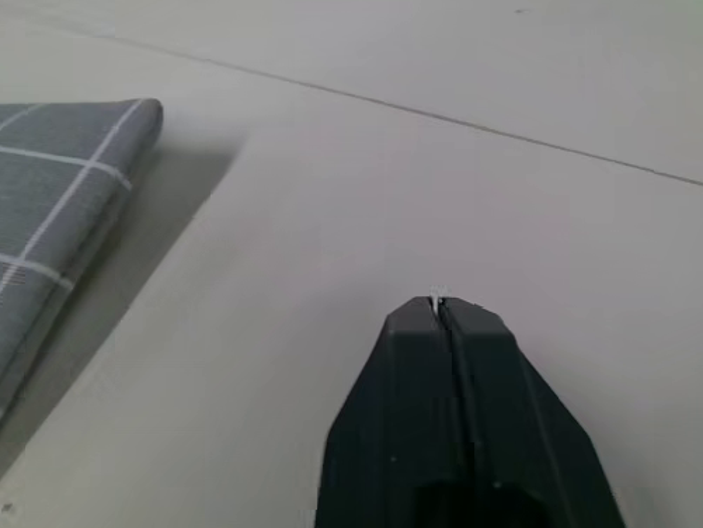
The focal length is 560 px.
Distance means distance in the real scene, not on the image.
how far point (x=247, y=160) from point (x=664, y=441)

0.153 m

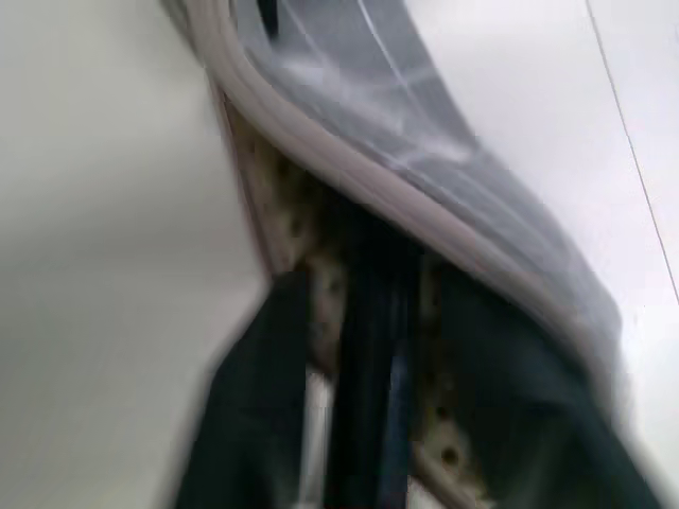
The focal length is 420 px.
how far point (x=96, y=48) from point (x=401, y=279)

0.119 m

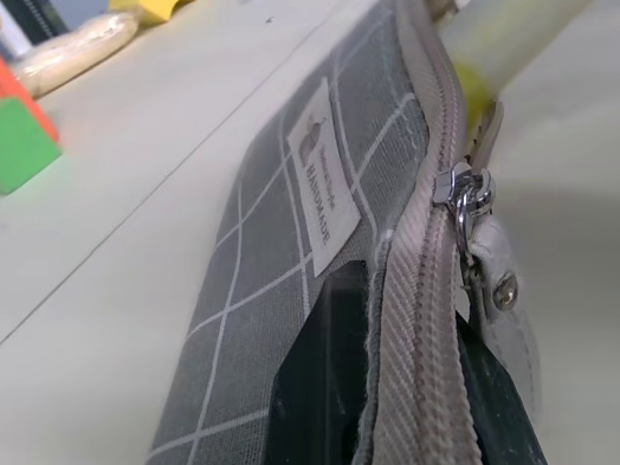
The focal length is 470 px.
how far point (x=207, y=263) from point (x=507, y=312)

0.140 m

